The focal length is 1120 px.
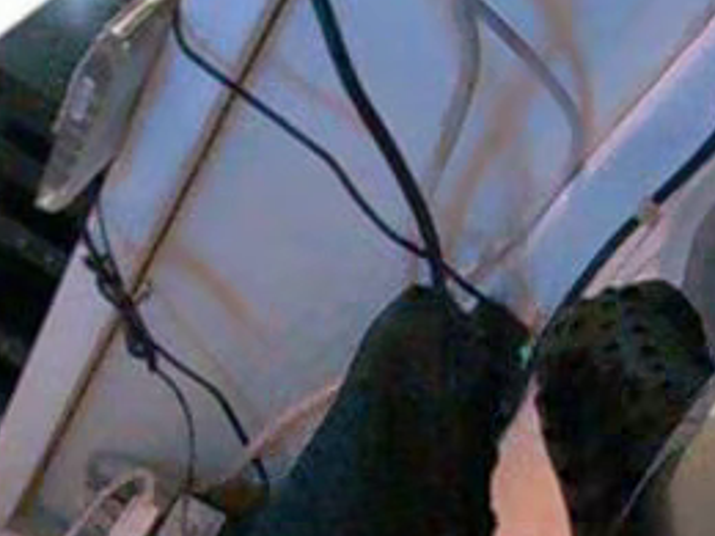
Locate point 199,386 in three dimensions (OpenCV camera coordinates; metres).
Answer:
(-0.098, 0.074, 0.710)

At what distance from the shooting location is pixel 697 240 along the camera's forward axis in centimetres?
42.1

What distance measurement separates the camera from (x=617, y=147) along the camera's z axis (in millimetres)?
491

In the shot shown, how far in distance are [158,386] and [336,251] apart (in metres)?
0.211

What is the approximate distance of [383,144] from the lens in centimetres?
43.6

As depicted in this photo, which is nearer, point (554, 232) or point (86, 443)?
point (554, 232)

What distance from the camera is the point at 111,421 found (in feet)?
2.591

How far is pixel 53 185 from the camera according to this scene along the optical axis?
55.4 cm

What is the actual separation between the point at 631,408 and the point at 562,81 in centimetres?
41.5

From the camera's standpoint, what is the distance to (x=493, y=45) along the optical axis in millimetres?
471

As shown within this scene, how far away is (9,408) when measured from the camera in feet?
2.628

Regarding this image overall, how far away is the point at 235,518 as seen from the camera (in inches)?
29.26

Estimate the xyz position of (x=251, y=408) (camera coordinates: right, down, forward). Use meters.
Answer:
(-0.064, 0.088, 0.705)

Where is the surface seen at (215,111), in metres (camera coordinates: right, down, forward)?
(-0.067, -0.076, 0.542)

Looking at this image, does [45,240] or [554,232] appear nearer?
[554,232]

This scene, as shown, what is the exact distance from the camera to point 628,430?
0.083 metres

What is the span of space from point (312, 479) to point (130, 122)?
507mm

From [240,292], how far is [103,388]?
0.186 meters

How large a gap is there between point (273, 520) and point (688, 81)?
0.423 m

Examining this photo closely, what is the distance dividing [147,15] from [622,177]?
8.92 inches
